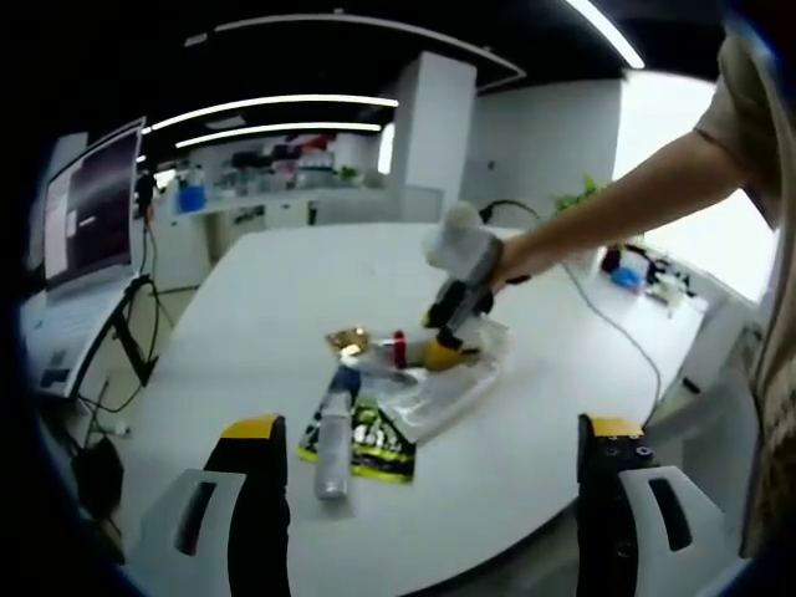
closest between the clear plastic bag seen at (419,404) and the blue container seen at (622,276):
the clear plastic bag
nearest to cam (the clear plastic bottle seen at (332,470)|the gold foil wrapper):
the clear plastic bottle
